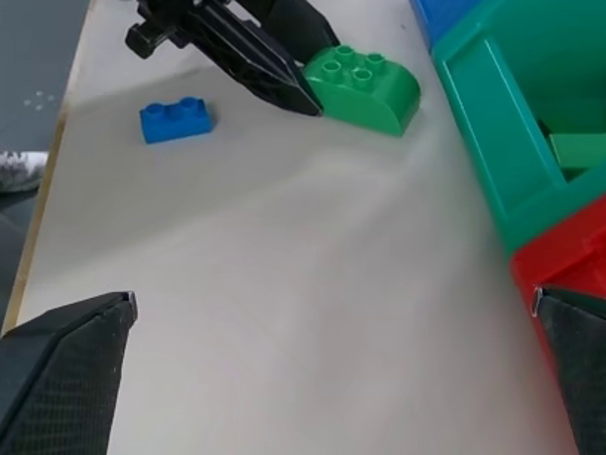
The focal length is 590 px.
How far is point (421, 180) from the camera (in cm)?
26.8
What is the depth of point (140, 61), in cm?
33.2
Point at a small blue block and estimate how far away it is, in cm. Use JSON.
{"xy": [165, 122], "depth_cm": 28.0}
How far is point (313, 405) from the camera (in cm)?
20.6
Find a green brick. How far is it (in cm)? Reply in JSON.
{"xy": [363, 91], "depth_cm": 27.5}
